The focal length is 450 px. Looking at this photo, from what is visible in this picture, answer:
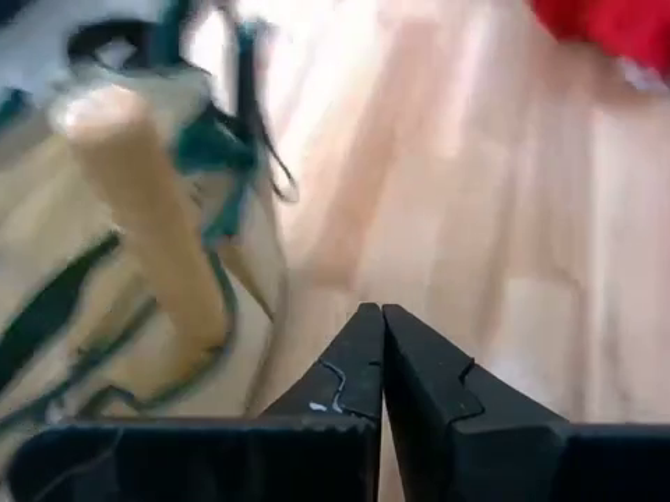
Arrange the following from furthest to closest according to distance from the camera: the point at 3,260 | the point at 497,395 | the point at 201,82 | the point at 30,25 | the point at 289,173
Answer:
1. the point at 30,25
2. the point at 289,173
3. the point at 3,260
4. the point at 201,82
5. the point at 497,395

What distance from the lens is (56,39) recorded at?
7.933 feet

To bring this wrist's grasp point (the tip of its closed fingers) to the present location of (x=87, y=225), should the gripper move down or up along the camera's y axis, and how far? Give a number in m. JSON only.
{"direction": "up", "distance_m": 0.034}

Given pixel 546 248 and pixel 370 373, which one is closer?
pixel 370 373

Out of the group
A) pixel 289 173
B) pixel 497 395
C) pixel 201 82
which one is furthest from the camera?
pixel 289 173

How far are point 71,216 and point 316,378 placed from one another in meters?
0.222

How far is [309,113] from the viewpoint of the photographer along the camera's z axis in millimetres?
381

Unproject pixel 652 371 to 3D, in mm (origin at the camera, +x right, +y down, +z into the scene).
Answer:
(158, 60, 221)

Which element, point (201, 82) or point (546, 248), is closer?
point (201, 82)

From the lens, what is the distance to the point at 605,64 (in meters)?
0.341

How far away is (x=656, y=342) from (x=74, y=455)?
0.882 ft

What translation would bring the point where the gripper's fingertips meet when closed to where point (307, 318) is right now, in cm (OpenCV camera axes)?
(-2.7, 2.1, 16.6)

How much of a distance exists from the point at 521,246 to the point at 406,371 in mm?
222

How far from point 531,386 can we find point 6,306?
26.4 centimetres

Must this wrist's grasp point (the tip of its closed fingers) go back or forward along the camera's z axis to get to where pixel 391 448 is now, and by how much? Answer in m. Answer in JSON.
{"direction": "forward", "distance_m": 0.116}

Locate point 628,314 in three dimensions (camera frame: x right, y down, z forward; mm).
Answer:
(157, 34, 238)

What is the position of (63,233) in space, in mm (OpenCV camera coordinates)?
(-143, -9, 238)

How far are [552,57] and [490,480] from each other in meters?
0.391

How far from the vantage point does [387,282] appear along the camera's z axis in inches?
10.96

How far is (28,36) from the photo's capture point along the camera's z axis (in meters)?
2.487

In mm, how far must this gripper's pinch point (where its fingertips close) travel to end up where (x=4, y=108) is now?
185

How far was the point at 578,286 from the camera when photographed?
0.252m

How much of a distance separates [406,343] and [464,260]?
0.670 feet

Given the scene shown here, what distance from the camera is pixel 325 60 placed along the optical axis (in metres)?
0.416

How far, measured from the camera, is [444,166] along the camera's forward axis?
320 millimetres

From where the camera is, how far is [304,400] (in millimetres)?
62

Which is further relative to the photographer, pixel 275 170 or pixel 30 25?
pixel 30 25
